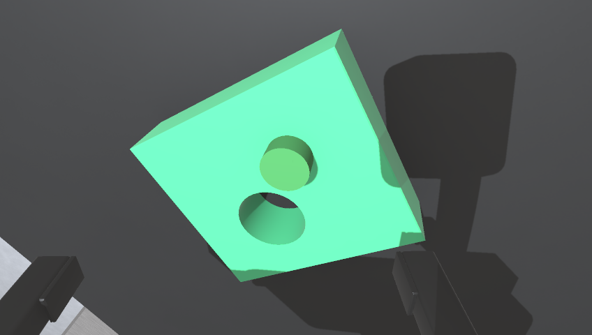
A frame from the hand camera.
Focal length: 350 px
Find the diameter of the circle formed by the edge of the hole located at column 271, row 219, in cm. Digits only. 3
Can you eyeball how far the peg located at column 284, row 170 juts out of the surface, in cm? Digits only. 1
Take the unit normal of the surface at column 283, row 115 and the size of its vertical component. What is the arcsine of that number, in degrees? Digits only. 90
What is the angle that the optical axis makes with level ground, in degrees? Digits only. 55
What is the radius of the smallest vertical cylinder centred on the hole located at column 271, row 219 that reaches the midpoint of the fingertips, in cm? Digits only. 1
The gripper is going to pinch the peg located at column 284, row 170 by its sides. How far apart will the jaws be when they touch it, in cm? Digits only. 2
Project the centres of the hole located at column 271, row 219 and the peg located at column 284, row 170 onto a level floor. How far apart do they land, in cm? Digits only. 3
